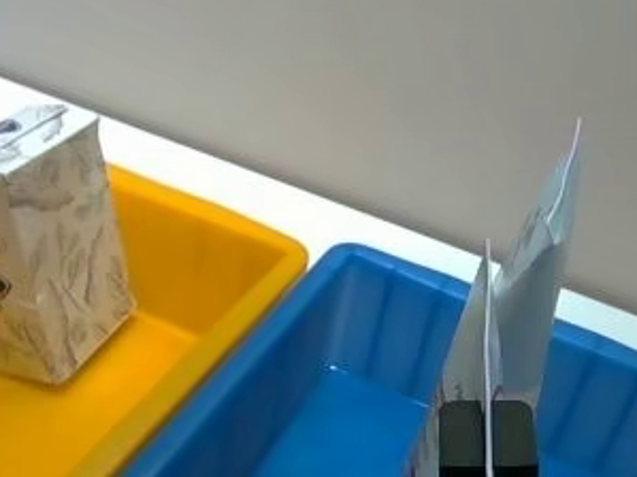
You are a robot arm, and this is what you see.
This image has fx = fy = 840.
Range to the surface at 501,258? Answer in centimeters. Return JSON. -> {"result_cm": 55.5}
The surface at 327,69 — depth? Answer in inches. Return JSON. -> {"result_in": 21.3}
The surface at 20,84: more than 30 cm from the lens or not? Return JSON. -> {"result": true}
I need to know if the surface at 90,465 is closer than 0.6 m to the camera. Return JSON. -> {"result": true}
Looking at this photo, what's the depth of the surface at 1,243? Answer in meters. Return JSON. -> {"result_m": 0.330}
